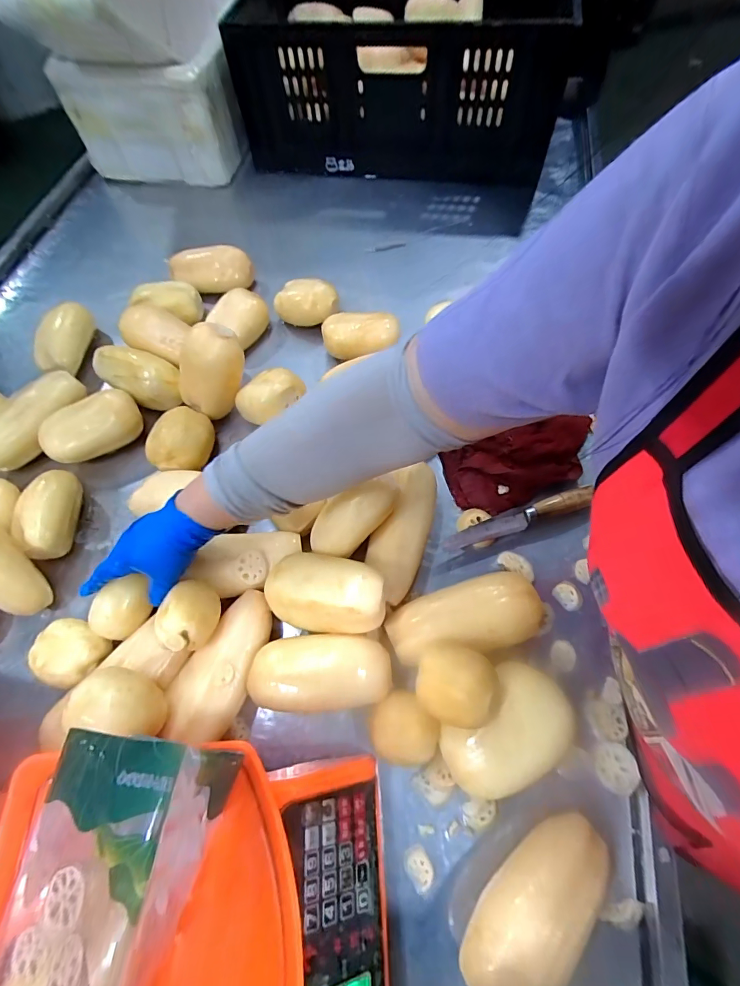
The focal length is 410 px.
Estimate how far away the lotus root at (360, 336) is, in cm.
62.7
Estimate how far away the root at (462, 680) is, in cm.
37.5
